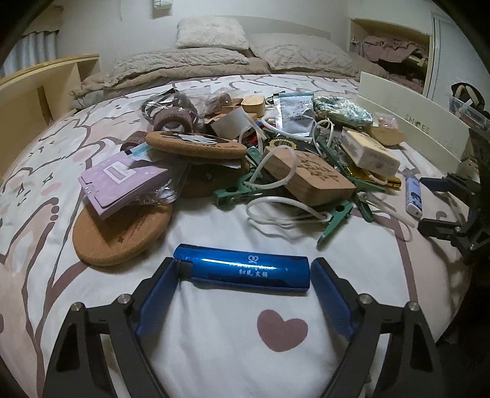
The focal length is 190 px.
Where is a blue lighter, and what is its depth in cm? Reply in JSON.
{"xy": [243, 271], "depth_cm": 9.9}
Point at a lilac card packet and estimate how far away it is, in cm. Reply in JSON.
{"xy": [122, 182], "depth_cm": 11.8}
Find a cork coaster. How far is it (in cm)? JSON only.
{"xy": [119, 234], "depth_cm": 10.9}
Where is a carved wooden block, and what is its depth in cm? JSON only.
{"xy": [309, 176], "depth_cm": 12.7}
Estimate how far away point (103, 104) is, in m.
0.485
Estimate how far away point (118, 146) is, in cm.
24.1
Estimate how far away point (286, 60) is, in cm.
71.0
